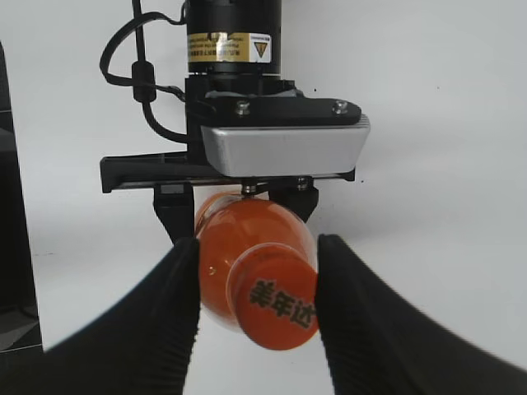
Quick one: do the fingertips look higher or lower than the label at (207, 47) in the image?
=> In the image, the fingertips appear lower than the label at (207, 47).
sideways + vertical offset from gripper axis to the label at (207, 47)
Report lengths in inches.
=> It's 1.0 inches left and 1.9 inches up.
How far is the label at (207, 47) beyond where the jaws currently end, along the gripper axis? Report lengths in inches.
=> 5.2 inches or so.
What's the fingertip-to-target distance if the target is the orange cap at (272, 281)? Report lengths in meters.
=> 0.007 meters.
